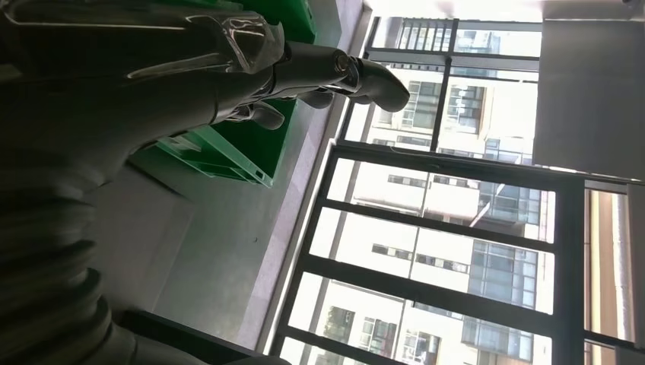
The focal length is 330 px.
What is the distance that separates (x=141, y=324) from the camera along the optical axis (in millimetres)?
345
